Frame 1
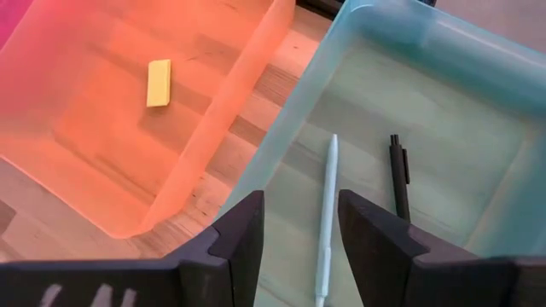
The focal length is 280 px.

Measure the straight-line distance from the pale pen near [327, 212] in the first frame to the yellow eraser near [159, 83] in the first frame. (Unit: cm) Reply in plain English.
The distance is about 20cm.
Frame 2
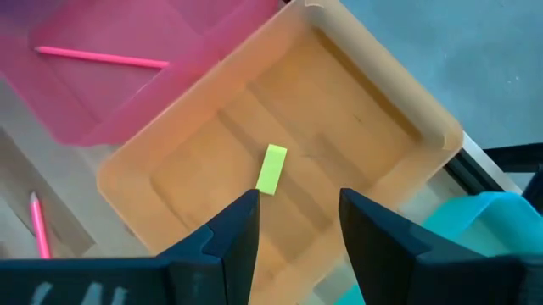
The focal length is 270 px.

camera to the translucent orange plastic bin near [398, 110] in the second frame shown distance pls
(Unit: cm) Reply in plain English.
Approximately 28cm.
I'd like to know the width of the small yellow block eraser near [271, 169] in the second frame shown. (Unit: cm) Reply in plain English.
About 2cm.
